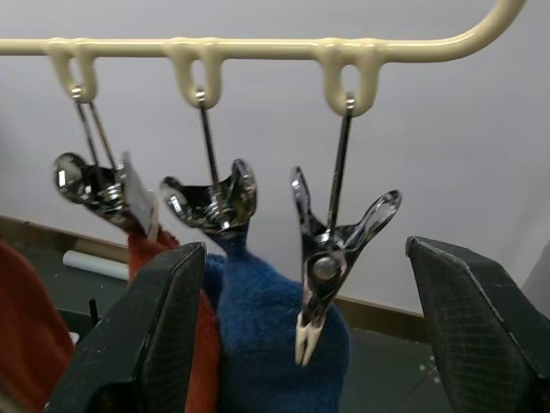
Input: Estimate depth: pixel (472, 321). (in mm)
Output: 75 mm
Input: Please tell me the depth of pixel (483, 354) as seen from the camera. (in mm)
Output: 72 mm
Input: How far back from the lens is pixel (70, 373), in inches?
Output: 2.5 in
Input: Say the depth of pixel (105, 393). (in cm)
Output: 5.9 cm
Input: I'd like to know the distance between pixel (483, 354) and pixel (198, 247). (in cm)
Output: 6.7 cm
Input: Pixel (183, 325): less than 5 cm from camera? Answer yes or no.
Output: no
